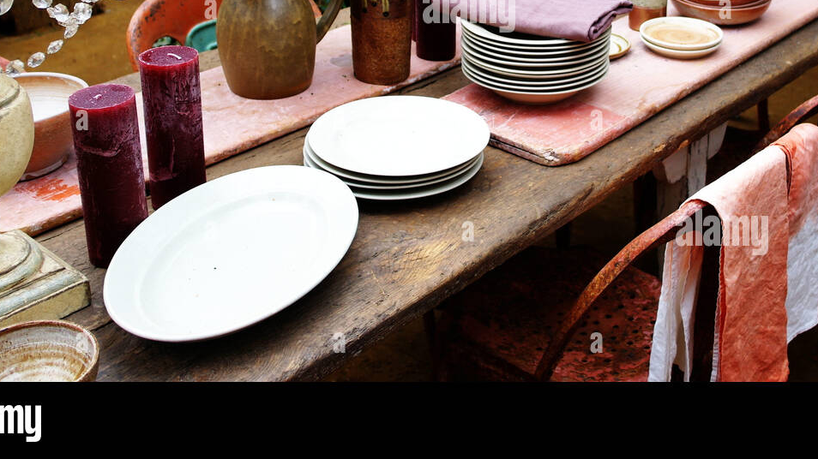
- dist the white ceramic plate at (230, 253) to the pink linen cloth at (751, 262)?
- 2.1 feet
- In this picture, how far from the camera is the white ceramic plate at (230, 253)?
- 5.2 feet
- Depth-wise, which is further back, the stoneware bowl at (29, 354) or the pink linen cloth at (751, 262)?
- The pink linen cloth
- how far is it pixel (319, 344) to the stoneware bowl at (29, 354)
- 1.0 feet
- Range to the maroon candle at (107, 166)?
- 5.0 feet
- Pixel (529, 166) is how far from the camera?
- 5.9 feet
